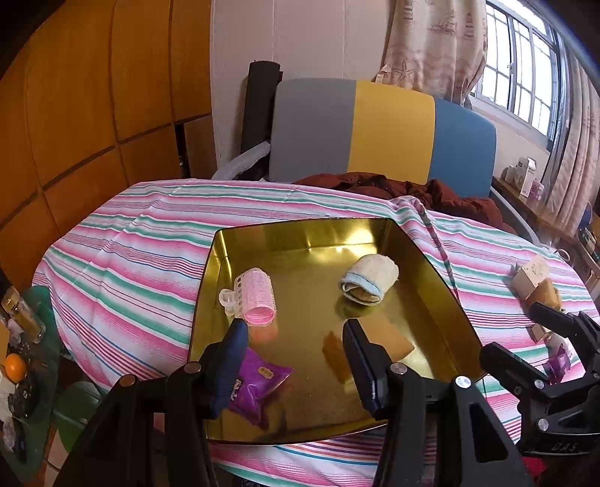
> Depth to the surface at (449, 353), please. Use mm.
213 mm
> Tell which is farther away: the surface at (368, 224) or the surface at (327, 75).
the surface at (327, 75)
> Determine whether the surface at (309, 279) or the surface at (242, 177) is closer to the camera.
the surface at (309, 279)
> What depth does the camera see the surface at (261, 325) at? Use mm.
251 mm
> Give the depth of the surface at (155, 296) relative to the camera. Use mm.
286 mm
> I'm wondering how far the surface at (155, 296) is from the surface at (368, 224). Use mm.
342 mm
